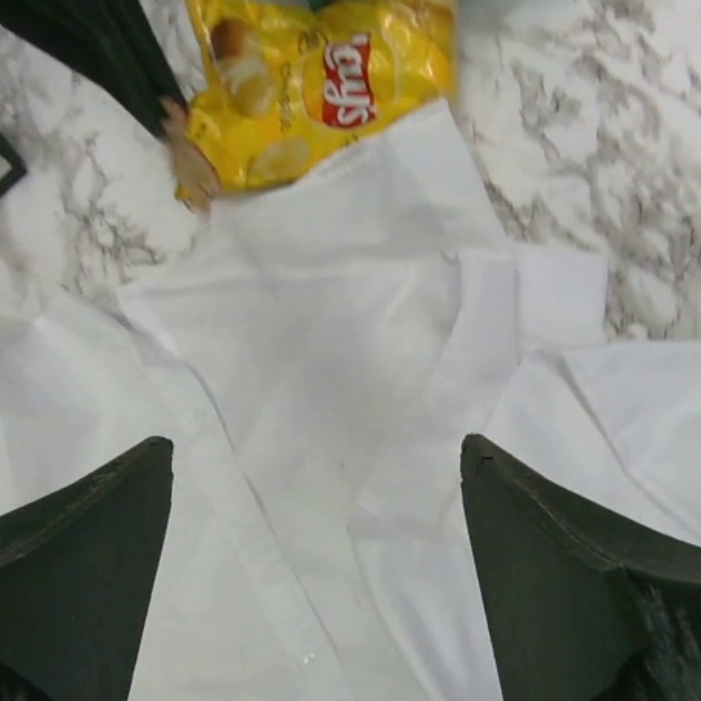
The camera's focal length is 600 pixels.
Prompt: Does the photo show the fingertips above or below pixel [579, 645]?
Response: Above.

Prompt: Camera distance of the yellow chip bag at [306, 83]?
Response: 0.453 m.

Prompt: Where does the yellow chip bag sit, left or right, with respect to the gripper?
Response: Left.

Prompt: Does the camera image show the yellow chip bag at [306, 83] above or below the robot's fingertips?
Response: Above.

